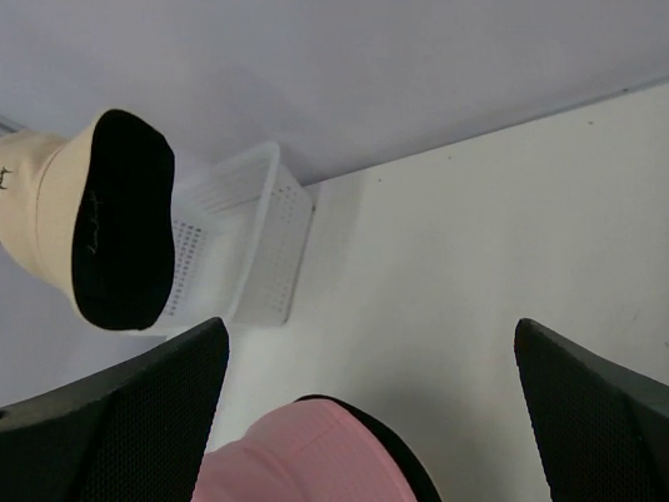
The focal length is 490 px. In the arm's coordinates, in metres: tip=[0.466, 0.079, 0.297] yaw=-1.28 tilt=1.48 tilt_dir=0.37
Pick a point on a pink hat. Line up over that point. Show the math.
Pink hat: at (319, 485)
Spot straight below the gripper: (642, 458)
Error right in the image ≈ -0.147 m
Error up in the image ≈ -0.020 m
Image right, in the arm's axes = (cos(yaw), sin(yaw)) = (cos(-1.28), sin(-1.28)) = (0.287, -0.958)
Image up, in the arm's axes = (-sin(yaw), cos(yaw)) = (0.958, 0.287)
Move = error right * image right + error up * image up = -0.147 * (0.287, -0.958) + (-0.020) * (0.958, 0.287) = (-0.061, 0.135) m
New position = tip + move = (0.466, 0.079) + (-0.061, 0.135) = (0.405, 0.214) m
Length of the move = sqrt((-0.061)^2 + 0.135^2) = 0.148 m
Lined up before the move (within 0.02 m)? 0.148 >= 0.02, so no
